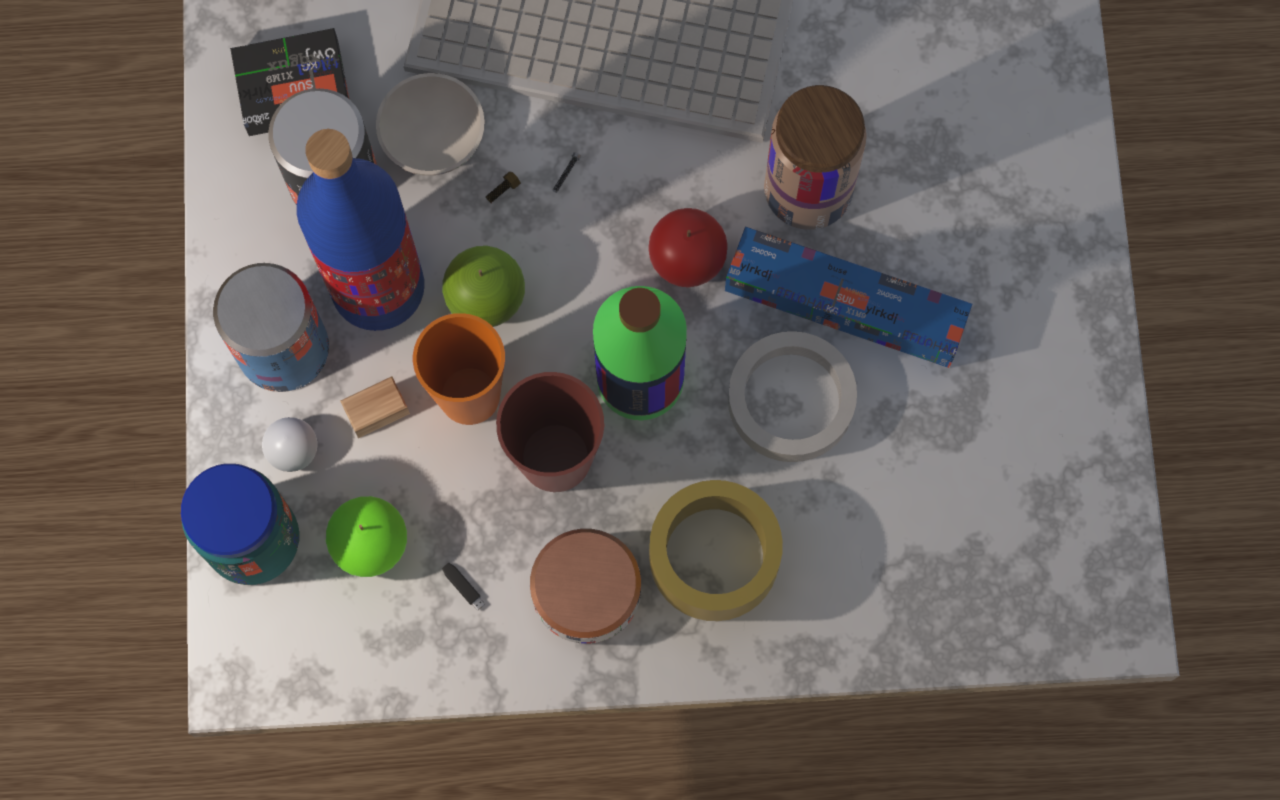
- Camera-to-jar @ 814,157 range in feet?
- 5.7 ft
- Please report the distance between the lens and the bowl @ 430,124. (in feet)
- 6.2 ft
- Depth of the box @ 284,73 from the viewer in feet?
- 6.2 ft
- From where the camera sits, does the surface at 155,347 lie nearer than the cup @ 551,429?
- no
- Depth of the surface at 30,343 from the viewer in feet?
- 8.5 ft
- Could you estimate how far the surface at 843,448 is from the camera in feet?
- 6.0 ft
